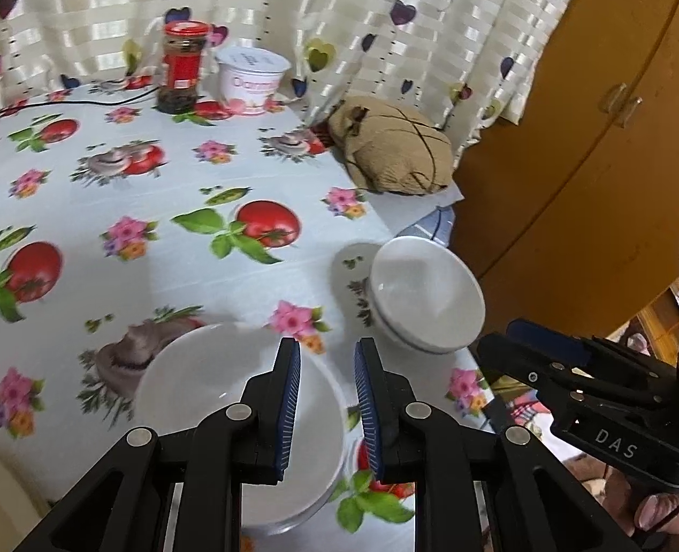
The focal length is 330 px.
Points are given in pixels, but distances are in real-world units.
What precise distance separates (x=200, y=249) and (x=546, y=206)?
0.876 meters

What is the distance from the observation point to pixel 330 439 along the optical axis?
0.159 meters

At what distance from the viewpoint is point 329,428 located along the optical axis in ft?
0.534

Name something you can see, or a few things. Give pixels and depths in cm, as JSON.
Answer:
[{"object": "glossy tomato-print cloth", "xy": [113, 238], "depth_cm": 25.1}, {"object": "smooth white bowl", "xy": [201, 383], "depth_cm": 16.5}, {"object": "flowered plate", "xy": [426, 294], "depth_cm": 31.2}]

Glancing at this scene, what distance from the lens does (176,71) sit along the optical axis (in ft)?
1.119

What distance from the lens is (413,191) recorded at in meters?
0.667

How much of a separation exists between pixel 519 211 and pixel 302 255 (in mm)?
788

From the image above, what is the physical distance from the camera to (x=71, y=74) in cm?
32.9

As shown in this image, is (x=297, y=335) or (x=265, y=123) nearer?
(x=297, y=335)

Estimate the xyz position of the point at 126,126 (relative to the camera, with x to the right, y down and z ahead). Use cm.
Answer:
(-29.0, -20.3, 34.7)

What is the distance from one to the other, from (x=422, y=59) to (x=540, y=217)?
0.536 meters

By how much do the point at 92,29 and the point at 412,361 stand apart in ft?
2.105

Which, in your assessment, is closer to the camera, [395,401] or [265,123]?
[395,401]

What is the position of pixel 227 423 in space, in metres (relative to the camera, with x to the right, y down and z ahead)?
(-0.027, 0.037, 0.072)

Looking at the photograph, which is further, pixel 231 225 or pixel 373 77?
pixel 373 77

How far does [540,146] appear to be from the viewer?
2.398ft

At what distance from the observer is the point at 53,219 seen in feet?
0.760

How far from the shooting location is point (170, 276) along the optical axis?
0.254 metres
